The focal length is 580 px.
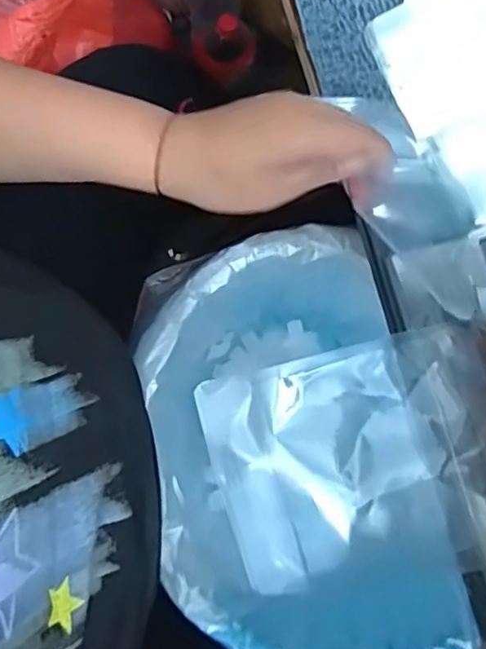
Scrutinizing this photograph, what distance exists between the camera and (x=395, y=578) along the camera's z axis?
572 millimetres

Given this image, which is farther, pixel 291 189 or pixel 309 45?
pixel 309 45

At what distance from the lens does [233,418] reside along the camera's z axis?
0.362 metres

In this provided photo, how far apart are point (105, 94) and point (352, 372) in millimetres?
229

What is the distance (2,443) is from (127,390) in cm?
14.6

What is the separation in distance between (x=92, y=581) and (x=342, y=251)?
1.094ft

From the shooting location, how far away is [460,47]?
16.95 inches

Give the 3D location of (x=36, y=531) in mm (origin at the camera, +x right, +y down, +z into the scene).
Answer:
(-118, 109, 360)

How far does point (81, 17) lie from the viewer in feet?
2.116

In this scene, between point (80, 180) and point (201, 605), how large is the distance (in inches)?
14.77

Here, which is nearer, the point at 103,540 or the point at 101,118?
the point at 101,118

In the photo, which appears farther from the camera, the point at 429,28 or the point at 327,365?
the point at 429,28

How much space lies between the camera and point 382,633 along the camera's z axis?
0.564m

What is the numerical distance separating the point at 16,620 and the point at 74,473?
7.9 cm

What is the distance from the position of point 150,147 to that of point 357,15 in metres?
0.202

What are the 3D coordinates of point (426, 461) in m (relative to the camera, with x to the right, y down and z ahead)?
(0.101, 0.069, 0.360)

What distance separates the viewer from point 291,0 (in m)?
0.402

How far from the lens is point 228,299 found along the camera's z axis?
0.579 meters

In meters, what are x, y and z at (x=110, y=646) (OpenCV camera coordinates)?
(-0.082, 0.184, 0.405)

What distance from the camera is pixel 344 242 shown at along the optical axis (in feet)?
1.833

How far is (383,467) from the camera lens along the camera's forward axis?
362 mm
